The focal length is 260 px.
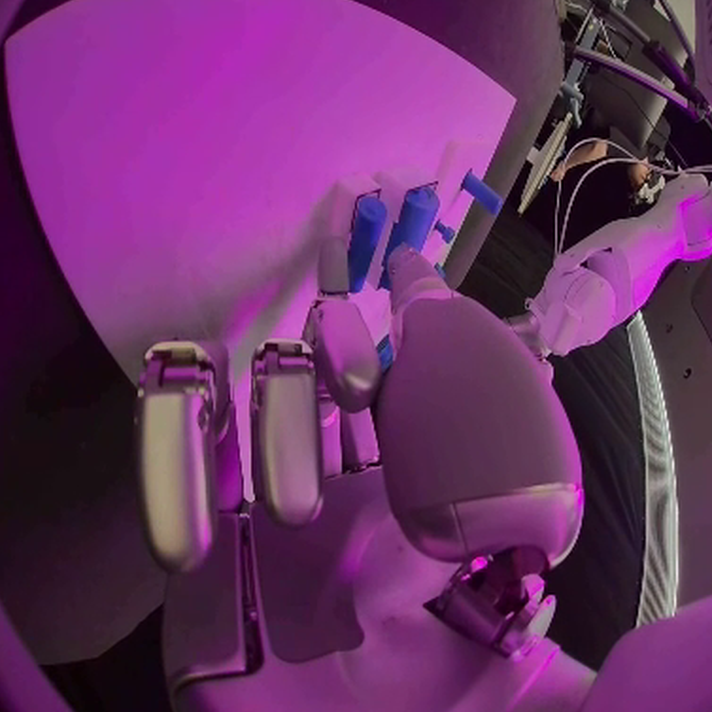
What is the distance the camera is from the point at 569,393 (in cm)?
108.5

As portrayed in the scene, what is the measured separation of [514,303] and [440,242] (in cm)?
130.8

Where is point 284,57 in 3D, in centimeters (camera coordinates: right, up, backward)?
(-2.5, 7.5, -5.7)

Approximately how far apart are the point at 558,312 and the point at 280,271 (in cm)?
32.9

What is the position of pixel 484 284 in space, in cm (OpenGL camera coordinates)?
(71.9, 31.4, -128.5)

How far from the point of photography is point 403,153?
0.131 m

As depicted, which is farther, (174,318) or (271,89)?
(174,318)

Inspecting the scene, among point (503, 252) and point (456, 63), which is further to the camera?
point (503, 252)

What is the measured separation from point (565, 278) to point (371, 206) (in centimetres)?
32.0

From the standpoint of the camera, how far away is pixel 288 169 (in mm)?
87

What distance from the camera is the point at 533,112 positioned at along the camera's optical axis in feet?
0.938

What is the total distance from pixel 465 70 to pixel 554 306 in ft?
0.863

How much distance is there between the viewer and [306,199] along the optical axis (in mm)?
104

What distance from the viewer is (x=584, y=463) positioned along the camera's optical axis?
92.0 centimetres

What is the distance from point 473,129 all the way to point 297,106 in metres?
0.184

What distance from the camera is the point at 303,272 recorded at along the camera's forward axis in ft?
0.437

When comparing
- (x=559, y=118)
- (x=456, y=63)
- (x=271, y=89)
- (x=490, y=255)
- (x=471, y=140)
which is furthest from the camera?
(x=490, y=255)

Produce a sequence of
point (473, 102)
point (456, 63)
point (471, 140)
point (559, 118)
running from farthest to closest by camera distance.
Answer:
point (559, 118)
point (471, 140)
point (473, 102)
point (456, 63)

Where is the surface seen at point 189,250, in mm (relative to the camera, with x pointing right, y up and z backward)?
(-59, 28, -76)

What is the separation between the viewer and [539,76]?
21.1 cm

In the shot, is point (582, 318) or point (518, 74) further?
point (582, 318)

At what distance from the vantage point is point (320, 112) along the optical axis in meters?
0.080

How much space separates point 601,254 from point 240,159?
0.411m
